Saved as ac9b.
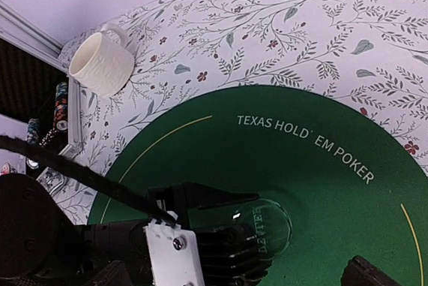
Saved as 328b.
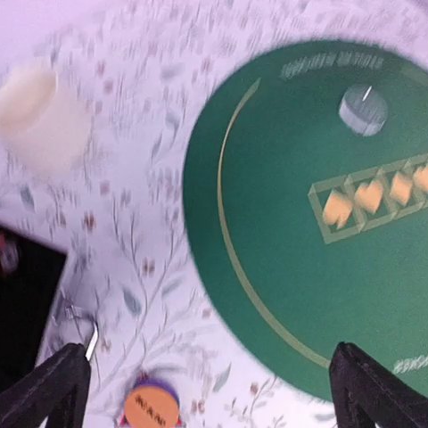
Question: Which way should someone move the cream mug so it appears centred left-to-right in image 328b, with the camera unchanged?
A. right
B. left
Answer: A. right

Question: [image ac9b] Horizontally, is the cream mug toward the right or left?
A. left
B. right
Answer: A. left

